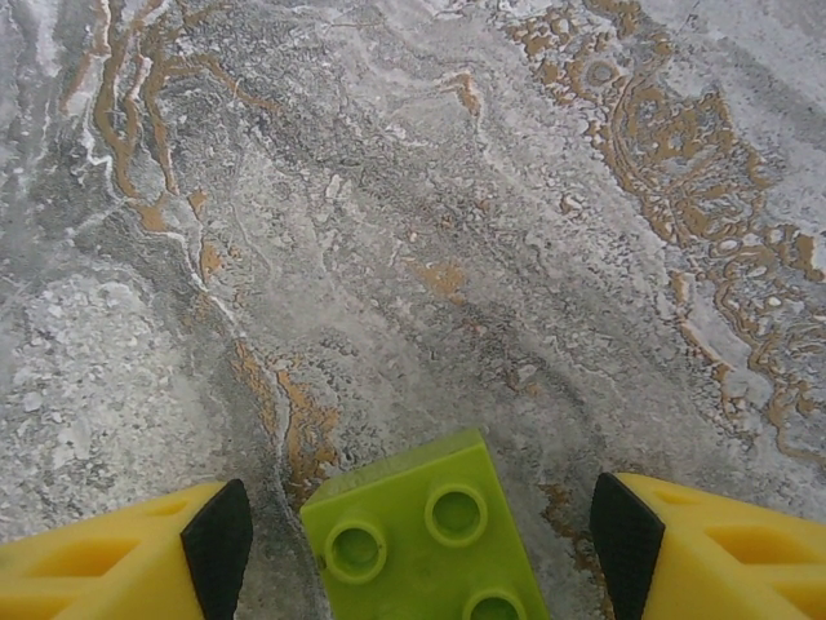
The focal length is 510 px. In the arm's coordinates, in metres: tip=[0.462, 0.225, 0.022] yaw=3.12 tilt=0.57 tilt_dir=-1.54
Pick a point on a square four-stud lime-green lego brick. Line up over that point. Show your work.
Square four-stud lime-green lego brick: pixel (414, 536)
Going straight down, the gripper lands at: (420, 501)
Offset right in the image ≈ 0.000 m
Offset up in the image ≈ -0.001 m
Image right, in the arm's axes = (cos(yaw), sin(yaw)) = (cos(3.12), sin(3.12)) = (-1.000, 0.022)
Image up, in the arm's axes = (-sin(yaw), cos(yaw)) = (-0.022, -1.000)
Move = offset right × image right + offset up × image up = 0.000 × (-1.000, 0.022) + (-0.001) × (-0.022, -1.000) = (0.000, 0.001) m
New position = tip + move = (0.462, 0.225) + (0.000, 0.001) = (0.462, 0.226) m
Length of the move = √(0.000² + 0.001²) = 0.001 m
Lined up before moving (within 0.02 m)? 0.001 < 0.02, so yes
